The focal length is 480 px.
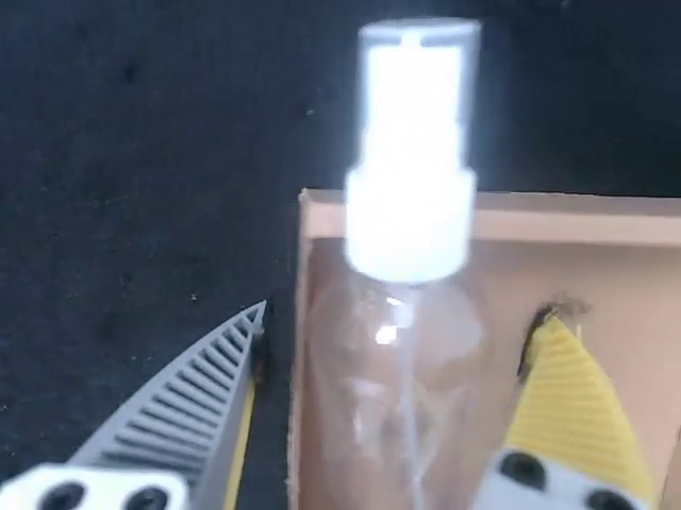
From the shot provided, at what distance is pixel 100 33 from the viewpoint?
138 millimetres

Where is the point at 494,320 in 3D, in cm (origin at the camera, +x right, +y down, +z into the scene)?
(5.6, 2.4, 16.4)

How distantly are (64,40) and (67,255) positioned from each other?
0.207 feet

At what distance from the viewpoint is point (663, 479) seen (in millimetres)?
182

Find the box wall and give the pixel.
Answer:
(575,213)

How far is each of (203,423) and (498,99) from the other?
12.3 cm

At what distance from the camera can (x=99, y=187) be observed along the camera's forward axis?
0.485 ft

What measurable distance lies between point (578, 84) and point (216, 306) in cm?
13.3

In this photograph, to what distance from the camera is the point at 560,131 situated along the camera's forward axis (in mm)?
152

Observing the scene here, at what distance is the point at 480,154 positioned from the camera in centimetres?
15.3

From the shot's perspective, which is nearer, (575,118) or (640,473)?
(640,473)

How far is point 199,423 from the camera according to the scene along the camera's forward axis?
9.1 cm

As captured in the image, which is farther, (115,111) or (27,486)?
(115,111)

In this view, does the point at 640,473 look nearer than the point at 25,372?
Yes

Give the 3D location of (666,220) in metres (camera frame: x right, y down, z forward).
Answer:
(0.076, -0.006, 0.109)

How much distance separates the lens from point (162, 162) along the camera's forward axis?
0.482 ft

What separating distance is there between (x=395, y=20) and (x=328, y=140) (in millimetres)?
39

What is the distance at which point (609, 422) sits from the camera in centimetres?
9.0
